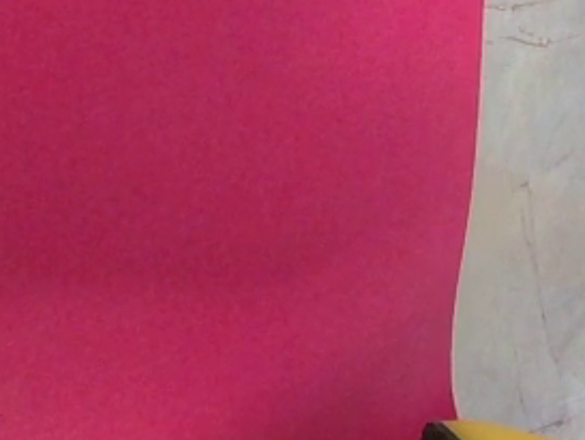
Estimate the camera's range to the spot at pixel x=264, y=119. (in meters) 0.105 meters
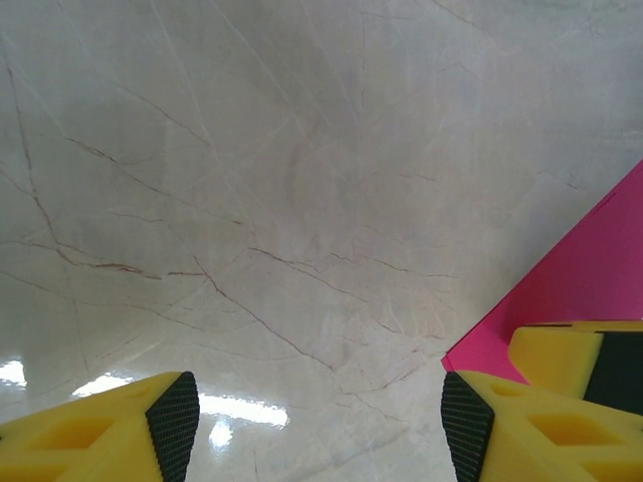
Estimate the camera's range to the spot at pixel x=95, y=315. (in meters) 0.102 meters
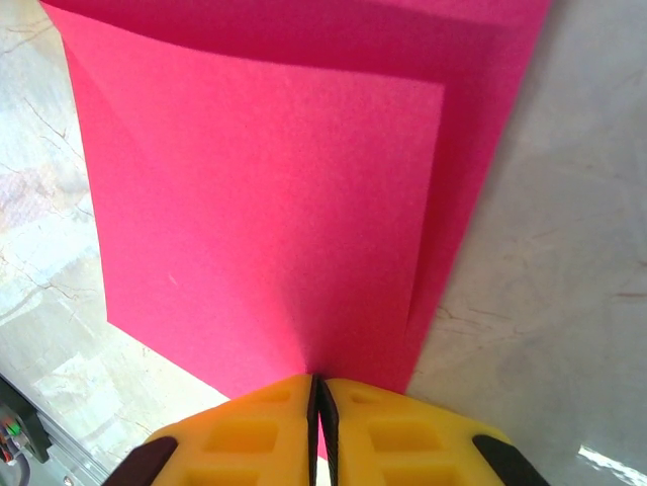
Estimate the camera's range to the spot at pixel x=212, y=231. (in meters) 0.088 meters
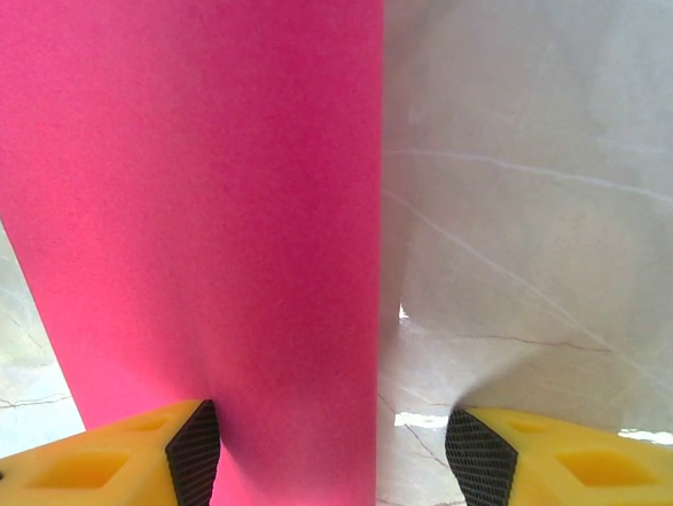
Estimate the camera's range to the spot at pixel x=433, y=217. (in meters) 0.071 meters
